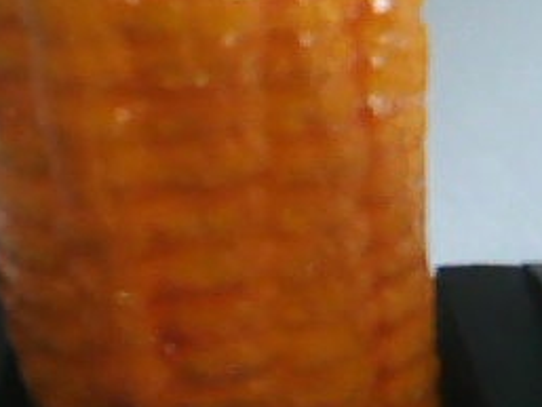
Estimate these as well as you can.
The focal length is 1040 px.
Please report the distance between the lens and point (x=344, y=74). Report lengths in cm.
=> Approximately 8.1 cm.
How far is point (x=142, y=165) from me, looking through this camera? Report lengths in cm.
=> Approximately 7.9 cm.
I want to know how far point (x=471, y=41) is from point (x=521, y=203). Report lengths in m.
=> Approximately 0.031 m.
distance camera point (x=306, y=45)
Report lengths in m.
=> Approximately 0.078 m.
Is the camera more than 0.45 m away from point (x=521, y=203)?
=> No.
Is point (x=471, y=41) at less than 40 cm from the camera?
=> Yes.
